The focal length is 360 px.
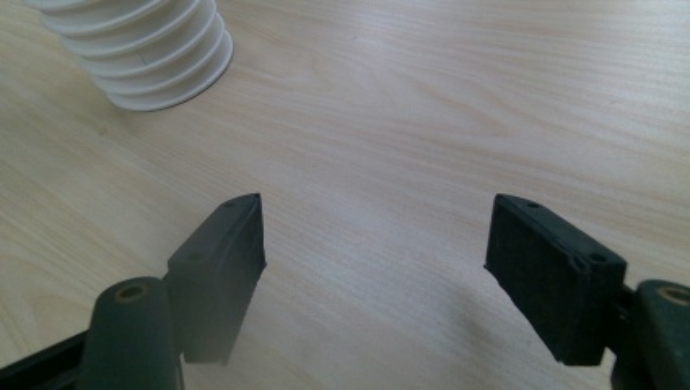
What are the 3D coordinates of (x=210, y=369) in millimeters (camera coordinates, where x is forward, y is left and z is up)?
(126, 48, -63)

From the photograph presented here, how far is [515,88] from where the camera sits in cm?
17.8

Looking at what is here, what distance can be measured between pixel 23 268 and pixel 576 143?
25.7 cm

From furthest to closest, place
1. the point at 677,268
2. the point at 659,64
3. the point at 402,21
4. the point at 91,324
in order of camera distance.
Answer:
the point at 402,21
the point at 659,64
the point at 677,268
the point at 91,324

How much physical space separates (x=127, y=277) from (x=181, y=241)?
0.026 meters

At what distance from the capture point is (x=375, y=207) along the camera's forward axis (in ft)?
0.500

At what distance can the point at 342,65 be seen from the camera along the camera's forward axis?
0.208 metres

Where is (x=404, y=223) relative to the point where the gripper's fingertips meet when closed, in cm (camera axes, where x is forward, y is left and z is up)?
(3.4, -1.6, -0.5)

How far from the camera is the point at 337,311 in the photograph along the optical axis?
13.1 centimetres

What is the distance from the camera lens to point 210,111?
20.3cm

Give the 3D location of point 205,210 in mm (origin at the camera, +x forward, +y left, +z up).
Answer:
(165, 65, -7)

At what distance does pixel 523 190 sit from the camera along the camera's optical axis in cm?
14.6

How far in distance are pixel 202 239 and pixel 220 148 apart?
0.121 metres

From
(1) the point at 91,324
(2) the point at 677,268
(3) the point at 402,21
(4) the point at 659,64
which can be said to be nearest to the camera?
(1) the point at 91,324

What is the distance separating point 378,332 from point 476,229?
55mm

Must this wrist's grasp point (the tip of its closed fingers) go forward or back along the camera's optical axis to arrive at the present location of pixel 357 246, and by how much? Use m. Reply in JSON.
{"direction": "forward", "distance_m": 0.031}

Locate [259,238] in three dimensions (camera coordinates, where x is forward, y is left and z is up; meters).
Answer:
(0.097, 0.023, -0.012)

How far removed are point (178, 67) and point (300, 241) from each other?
12.7 centimetres

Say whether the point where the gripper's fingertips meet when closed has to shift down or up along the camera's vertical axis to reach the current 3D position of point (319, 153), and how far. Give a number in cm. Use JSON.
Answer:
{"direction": "up", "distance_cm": 2.7}

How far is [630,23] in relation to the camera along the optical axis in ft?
0.632

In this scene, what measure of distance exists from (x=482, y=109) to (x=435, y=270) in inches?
3.46

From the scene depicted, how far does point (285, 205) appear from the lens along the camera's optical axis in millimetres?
160

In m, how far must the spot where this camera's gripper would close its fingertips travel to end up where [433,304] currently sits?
0.043

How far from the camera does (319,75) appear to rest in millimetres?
206

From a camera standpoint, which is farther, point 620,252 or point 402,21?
point 402,21

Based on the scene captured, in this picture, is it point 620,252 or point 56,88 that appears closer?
point 620,252

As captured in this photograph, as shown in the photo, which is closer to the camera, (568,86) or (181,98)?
(568,86)
